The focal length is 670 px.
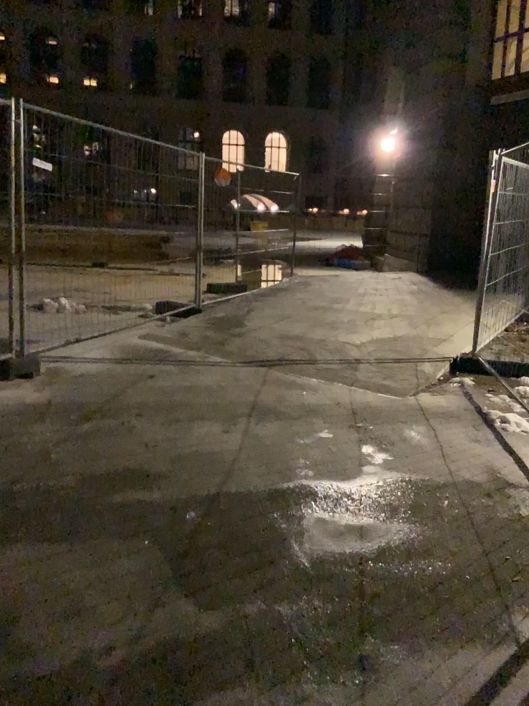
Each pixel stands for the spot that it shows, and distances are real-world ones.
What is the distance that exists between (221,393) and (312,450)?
3.86 ft

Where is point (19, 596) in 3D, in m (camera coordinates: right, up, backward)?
(-0.83, -0.83, -2.30)

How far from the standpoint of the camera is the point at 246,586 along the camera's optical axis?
245cm

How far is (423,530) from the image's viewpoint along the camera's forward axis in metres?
2.98

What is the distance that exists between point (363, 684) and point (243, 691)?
1.16ft

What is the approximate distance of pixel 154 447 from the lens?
374cm

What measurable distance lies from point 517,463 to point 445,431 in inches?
22.6

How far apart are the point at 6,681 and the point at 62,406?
8.39ft

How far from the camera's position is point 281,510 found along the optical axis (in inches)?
121

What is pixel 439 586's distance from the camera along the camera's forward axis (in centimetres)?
253

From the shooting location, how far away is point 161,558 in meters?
2.61

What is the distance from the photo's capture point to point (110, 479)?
10.8 ft

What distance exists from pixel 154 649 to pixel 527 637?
1.22 metres

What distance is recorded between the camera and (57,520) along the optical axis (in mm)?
2861

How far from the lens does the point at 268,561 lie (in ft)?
8.64

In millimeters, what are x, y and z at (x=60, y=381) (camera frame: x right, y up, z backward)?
(-1478, -206, -4870)

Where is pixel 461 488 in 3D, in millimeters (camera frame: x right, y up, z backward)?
(1011, -698, -3464)
